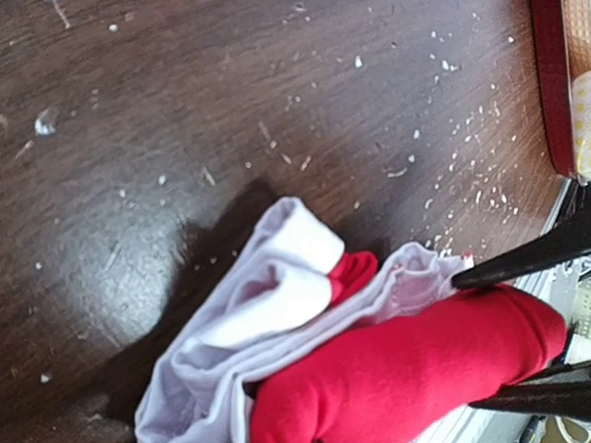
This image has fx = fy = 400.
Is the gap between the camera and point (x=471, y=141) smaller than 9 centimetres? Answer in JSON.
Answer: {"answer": false}
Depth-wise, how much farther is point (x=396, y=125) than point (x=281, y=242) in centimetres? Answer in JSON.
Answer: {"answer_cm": 4}
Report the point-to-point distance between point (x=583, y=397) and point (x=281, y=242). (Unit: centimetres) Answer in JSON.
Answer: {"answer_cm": 10}
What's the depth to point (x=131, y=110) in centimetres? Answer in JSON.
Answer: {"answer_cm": 7}
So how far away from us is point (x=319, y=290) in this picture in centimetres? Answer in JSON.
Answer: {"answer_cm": 9}
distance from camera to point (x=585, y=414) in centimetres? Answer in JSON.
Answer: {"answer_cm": 8}
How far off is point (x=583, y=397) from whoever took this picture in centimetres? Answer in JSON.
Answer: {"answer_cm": 8}
